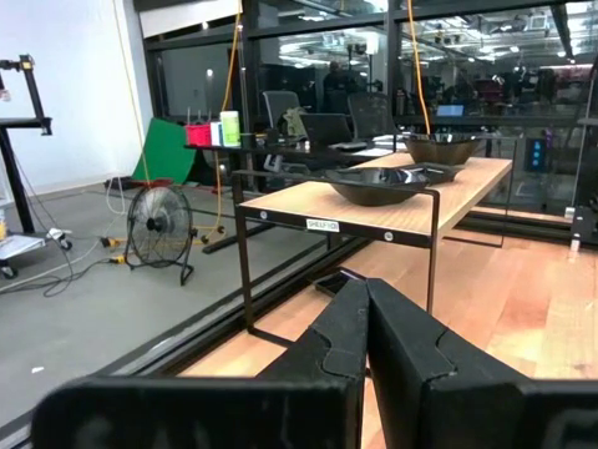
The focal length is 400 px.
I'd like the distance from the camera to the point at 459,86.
The point at 459,86 sits about 340.1 cm away.

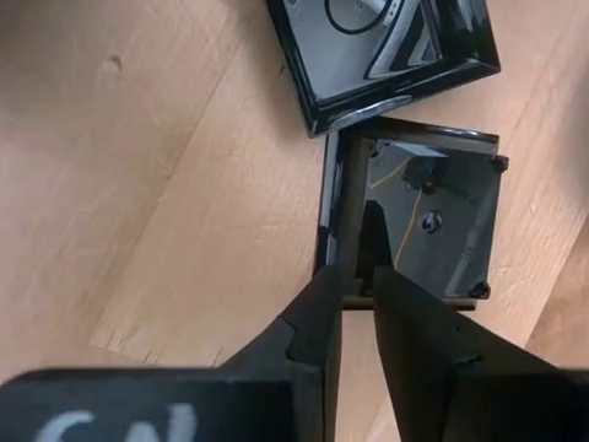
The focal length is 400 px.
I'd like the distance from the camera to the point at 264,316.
The point at 264,316 sits about 12.4 cm away.

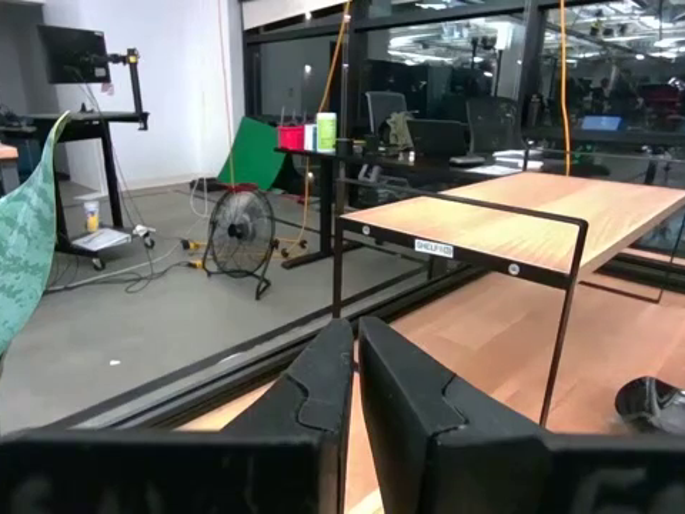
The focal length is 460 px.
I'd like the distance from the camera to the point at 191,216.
The point at 191,216 sits about 453.7 cm away.

